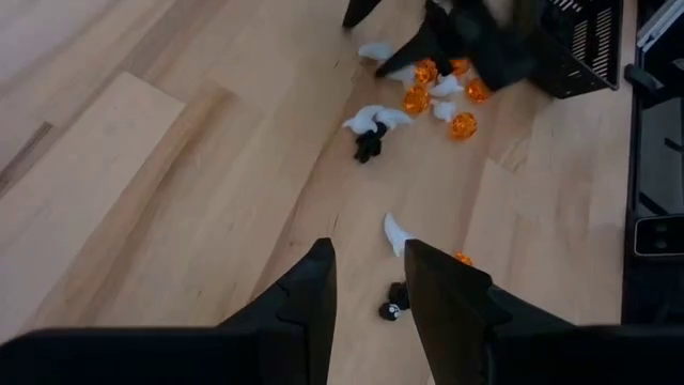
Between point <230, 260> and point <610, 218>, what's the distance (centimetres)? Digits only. 38.9
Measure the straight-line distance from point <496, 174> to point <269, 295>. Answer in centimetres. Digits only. 29.6
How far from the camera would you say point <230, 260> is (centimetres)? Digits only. 21.2
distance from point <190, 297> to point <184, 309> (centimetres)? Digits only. 0.7
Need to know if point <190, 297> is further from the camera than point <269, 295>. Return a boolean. True
